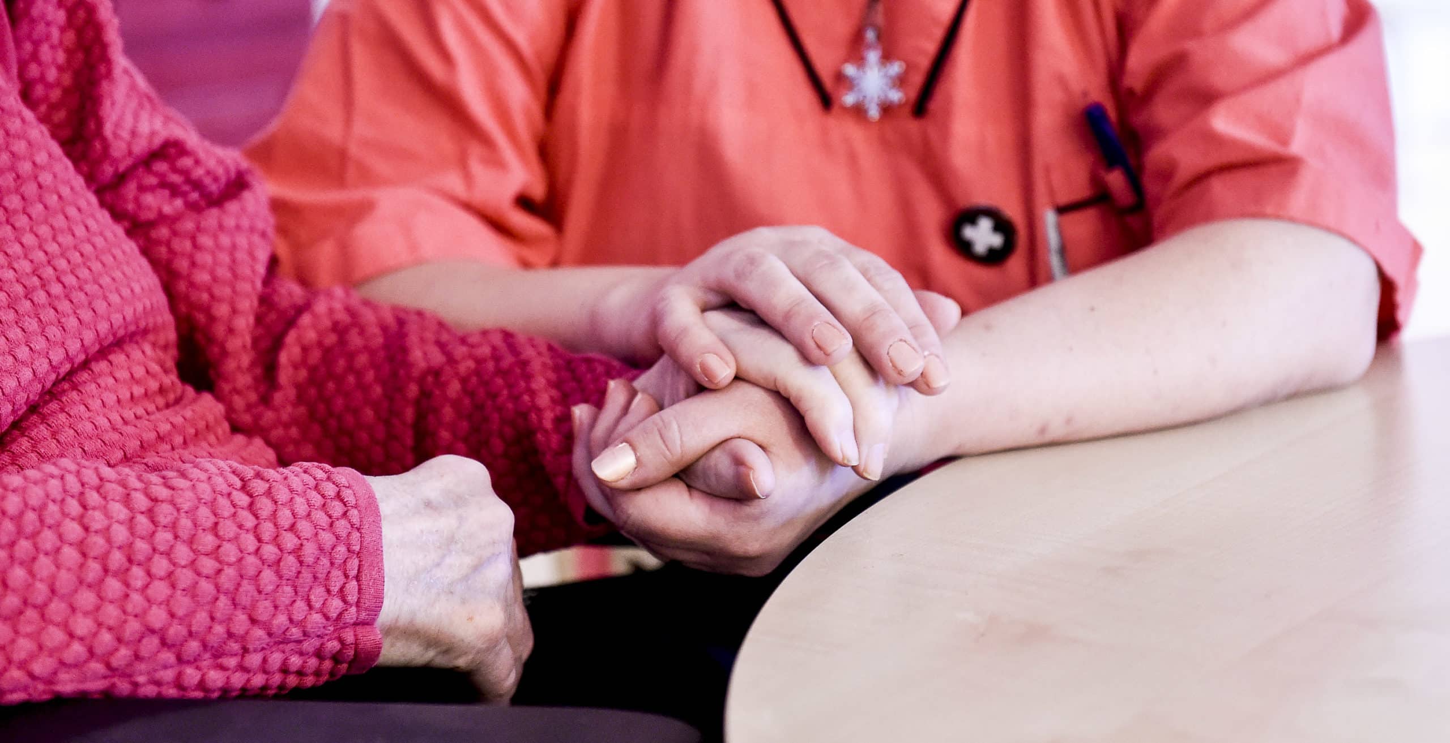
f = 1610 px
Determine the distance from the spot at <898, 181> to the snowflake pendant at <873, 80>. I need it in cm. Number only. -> 5.4
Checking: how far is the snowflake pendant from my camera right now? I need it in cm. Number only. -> 80.5
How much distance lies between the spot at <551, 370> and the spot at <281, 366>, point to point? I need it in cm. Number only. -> 11.4
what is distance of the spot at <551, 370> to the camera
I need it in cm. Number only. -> 68.3
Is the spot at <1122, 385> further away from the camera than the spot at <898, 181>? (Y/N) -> N
